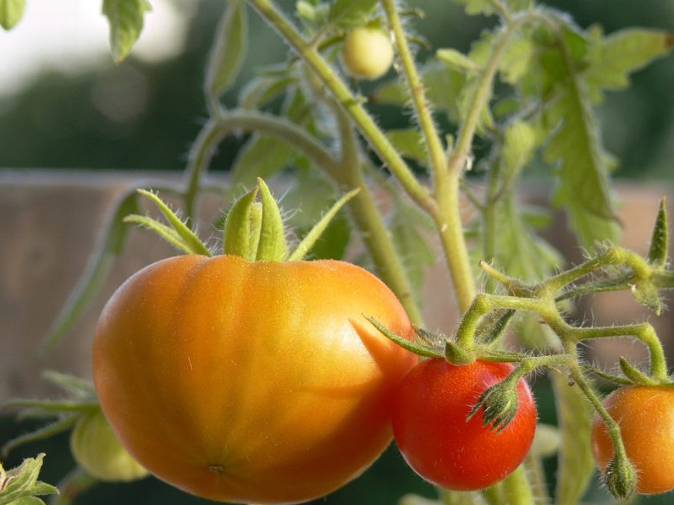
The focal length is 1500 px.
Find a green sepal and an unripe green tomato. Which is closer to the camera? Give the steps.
Green sepal: pixel (270, 227), depth ≈ 29.5 cm
Unripe green tomato: pixel (103, 450), depth ≈ 34.6 cm
Depths: 29.5 < 34.6
Closer to the camera: green sepal
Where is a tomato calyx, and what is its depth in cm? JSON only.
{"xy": [243, 227], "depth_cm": 29.4}
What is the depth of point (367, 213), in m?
0.358
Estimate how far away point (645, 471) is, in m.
0.279
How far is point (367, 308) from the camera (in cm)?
28.5
